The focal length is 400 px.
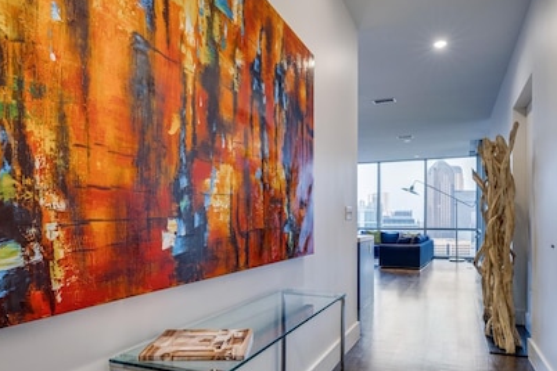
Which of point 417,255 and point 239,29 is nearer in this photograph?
point 239,29

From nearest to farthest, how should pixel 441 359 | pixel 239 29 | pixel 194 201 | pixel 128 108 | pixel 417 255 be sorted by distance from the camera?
pixel 128 108 < pixel 194 201 < pixel 239 29 < pixel 441 359 < pixel 417 255

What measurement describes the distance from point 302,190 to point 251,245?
2.25ft

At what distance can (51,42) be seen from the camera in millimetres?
896

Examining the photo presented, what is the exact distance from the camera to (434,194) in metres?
11.0

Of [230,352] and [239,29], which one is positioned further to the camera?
[239,29]

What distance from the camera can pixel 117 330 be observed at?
1056 millimetres

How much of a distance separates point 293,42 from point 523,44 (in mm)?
2630

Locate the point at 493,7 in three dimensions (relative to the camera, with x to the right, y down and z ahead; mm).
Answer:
(1815, -1477, 3405)

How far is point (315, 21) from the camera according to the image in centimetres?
267

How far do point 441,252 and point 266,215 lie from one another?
399 inches

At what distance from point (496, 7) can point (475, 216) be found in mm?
7307

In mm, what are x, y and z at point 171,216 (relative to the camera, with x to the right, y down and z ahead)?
(-319, 98, 1197)

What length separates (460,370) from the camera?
107 inches

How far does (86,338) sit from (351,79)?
117 inches

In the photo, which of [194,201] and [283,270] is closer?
[194,201]

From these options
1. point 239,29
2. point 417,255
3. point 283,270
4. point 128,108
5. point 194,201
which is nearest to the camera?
point 128,108

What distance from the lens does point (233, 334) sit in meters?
1.22

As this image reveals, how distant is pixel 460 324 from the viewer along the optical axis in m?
3.91

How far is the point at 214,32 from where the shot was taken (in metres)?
1.47

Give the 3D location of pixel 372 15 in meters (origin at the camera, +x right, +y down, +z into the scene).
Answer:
(0.82, -1.45, 3.56)

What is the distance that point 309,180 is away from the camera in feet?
7.83

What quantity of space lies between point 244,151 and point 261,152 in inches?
6.1
